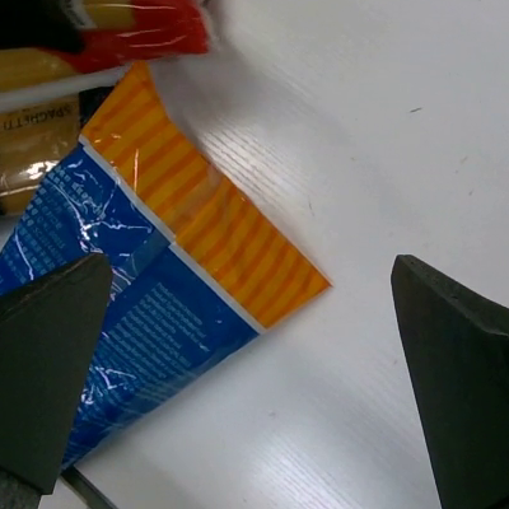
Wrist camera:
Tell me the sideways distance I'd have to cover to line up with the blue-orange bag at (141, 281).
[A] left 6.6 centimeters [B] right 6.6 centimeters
A
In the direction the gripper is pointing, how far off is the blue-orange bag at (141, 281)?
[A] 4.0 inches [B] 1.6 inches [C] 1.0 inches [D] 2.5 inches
D
